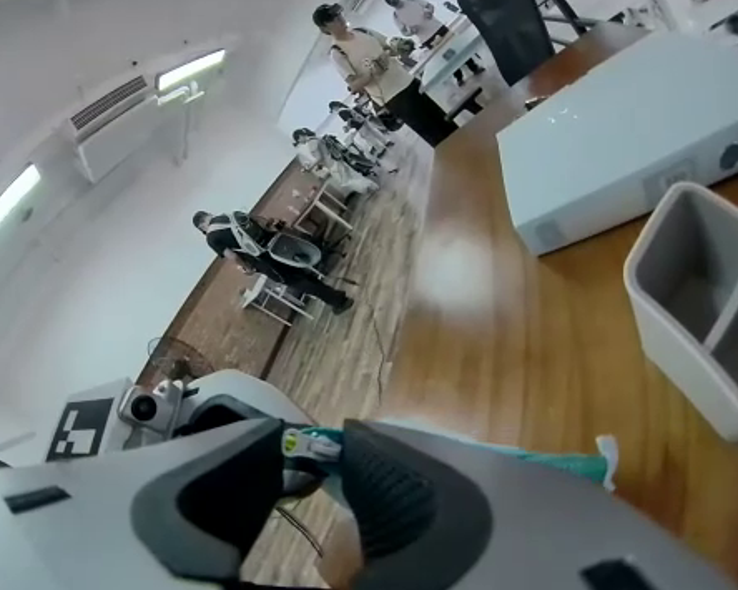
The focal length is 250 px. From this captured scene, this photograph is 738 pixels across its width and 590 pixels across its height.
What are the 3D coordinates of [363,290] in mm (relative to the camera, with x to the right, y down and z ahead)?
(-52, -47, 2338)

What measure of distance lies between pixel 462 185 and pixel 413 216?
192.9 centimetres

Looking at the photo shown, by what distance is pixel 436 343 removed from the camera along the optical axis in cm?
33.2

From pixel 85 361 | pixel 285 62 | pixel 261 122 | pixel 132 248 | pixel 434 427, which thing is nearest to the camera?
pixel 434 427

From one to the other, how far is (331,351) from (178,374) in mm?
1547

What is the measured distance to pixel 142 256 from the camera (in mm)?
2250

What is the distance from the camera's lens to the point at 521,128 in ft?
1.062

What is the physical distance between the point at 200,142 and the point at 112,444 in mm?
4543

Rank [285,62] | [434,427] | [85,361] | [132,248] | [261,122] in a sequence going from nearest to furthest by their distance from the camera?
[434,427], [85,361], [132,248], [285,62], [261,122]

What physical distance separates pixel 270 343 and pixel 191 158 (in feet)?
9.978

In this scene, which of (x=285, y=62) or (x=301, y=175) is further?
(x=301, y=175)

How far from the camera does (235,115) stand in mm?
3475

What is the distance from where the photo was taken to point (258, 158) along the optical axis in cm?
361.7

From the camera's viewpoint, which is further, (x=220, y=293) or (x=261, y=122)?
(x=261, y=122)

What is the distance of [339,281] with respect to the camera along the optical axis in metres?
2.882

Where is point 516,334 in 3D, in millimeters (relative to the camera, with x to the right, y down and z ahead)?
(155, 41, 253)

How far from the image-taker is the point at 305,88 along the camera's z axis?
3.849m

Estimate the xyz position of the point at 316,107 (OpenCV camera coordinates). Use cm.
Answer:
(-84.4, -359.1, 404.8)

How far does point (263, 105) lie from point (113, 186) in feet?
9.536

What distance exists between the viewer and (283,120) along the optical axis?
394.1 cm

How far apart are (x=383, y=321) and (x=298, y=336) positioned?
1.505 metres

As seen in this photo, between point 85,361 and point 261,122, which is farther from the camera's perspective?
point 261,122

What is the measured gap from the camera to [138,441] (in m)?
0.105
